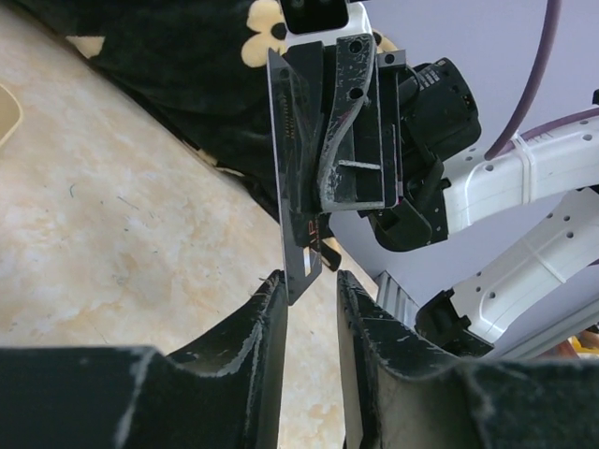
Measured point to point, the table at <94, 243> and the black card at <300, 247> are 0.265 metres apart.
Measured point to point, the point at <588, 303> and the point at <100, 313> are 0.887 metres apart.
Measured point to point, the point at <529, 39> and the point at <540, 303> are 0.514 metres apart.
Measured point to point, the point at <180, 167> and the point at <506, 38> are 0.572 metres apart.
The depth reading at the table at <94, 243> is 0.352 metres.
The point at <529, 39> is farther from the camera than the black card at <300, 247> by 0.497 metres.
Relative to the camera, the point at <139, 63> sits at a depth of 0.514 metres.
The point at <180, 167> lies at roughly 0.535 metres from the camera.
